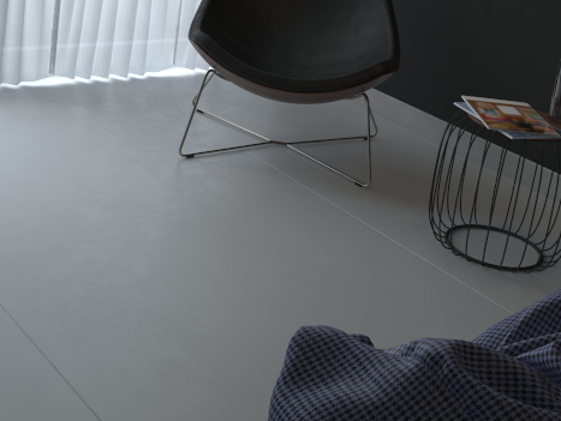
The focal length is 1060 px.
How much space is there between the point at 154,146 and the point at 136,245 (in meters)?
0.81

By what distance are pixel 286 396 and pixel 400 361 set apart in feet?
0.54

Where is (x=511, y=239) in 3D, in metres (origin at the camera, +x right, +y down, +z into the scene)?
(0.75, 0.09, 3.59)

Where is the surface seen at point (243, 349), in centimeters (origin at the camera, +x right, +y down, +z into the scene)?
(-9, 34, 270)

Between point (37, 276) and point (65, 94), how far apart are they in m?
1.55

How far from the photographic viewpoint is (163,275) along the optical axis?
2.99m

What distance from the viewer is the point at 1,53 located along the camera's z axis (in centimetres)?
412

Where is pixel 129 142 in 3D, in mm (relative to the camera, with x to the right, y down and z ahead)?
(-554, -248, 3879)

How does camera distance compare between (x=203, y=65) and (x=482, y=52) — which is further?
(x=203, y=65)

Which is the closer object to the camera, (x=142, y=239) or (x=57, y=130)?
(x=142, y=239)

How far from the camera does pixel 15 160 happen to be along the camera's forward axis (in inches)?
140

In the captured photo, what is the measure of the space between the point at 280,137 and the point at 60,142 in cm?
88

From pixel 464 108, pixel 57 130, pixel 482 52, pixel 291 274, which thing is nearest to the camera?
pixel 291 274

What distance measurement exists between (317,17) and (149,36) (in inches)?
33.2

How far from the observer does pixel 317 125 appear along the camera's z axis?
172 inches

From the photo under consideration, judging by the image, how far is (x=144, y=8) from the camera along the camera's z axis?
14.7ft

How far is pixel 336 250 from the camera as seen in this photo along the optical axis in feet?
10.9

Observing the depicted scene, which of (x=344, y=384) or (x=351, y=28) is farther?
(x=351, y=28)

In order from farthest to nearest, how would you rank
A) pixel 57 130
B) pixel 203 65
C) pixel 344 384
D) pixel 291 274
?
pixel 203 65
pixel 57 130
pixel 291 274
pixel 344 384

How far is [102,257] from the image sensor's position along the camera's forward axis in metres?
3.03

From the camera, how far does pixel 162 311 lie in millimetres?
2810

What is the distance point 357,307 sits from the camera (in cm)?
300

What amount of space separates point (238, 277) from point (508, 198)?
1.31m
